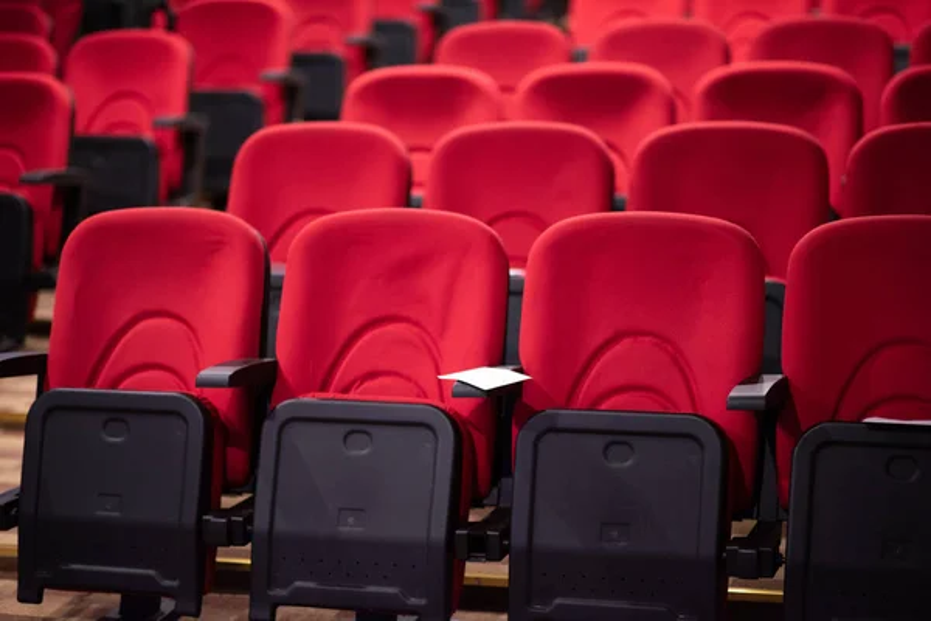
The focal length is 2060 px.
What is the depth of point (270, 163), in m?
5.730
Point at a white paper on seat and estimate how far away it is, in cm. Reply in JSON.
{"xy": [487, 378], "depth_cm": 442.7}
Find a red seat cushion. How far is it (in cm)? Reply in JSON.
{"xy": [647, 325], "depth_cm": 465.6}
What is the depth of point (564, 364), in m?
4.652
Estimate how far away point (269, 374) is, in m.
4.734
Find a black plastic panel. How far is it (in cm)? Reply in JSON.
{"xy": [115, 496], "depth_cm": 454.5}
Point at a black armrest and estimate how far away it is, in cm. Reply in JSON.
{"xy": [239, 374], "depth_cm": 456.1}
